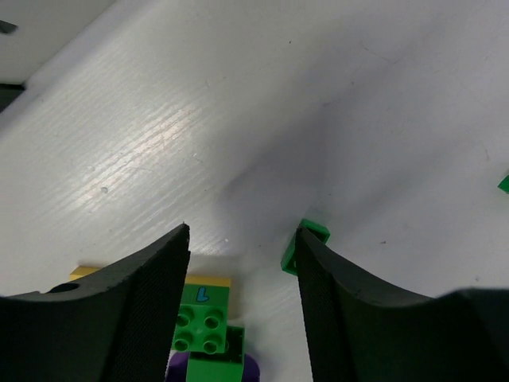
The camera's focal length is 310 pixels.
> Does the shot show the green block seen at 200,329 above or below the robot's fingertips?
In the shot, the green block seen at 200,329 is below the robot's fingertips.
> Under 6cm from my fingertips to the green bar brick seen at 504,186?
no
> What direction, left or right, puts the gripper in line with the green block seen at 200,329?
My answer: left.
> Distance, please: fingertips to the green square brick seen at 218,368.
Estimated at 3.5in.
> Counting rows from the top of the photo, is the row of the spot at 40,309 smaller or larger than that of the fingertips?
The row number is larger for the spot at 40,309.
